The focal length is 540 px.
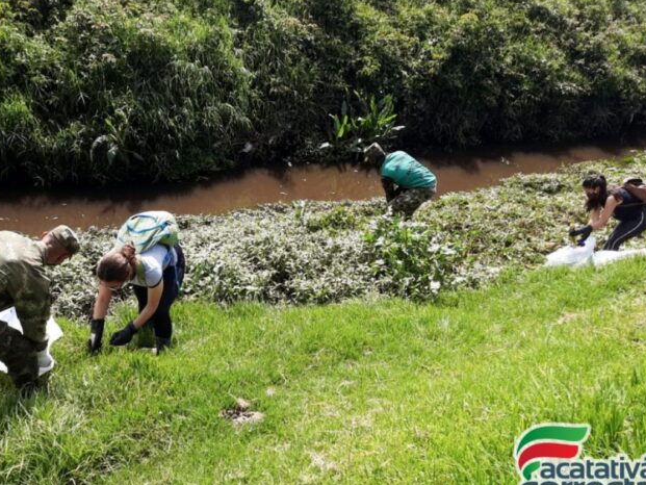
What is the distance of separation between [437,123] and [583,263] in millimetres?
8137

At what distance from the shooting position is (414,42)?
14.7m

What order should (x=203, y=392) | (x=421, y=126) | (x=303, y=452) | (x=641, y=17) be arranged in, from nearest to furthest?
(x=303, y=452) < (x=203, y=392) < (x=421, y=126) < (x=641, y=17)

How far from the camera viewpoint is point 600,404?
2706 mm

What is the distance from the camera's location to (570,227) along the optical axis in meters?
9.56

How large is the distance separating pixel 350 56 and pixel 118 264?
11.2 meters

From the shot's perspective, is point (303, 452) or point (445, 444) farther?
point (303, 452)

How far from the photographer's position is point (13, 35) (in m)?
10.3

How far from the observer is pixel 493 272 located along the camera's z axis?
25.0ft

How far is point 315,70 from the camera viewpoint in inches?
527

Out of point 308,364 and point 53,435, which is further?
point 308,364

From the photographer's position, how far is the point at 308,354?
5.28 m

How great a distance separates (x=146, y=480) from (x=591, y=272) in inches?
223

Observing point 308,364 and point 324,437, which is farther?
point 308,364

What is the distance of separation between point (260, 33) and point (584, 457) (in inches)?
494

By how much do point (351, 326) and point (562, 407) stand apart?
3.01m

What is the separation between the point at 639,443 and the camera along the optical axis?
2426 millimetres

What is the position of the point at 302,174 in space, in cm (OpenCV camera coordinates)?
(-48, -159, 1257)

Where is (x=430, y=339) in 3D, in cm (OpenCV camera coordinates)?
(110, 99, 548)

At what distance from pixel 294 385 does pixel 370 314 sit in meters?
1.46

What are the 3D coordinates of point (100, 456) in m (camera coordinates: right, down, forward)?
(-1.58, 1.51, 3.83)

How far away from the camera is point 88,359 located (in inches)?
190

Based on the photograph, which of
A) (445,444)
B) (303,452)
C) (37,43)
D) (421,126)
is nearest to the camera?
(445,444)
